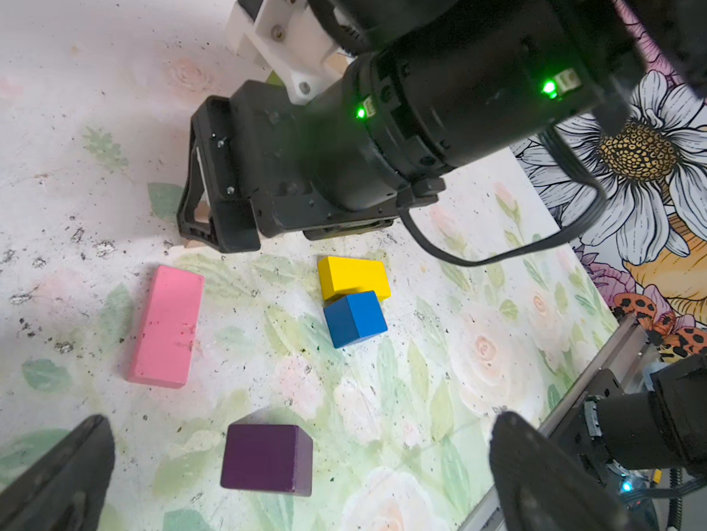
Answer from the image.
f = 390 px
If the gripper were to line up with the purple block, would it shift left or right? Answer: left
Determine if the end effector, advanced 3.1 centimetres along its pointing direction, would still be short of the purple block. Yes or no? Answer: yes
What up/down adjustment of the end effector, in its own frame, centers it on the purple block? Measure in cm. A rough figure will do. Count up as positive. Answer: -12
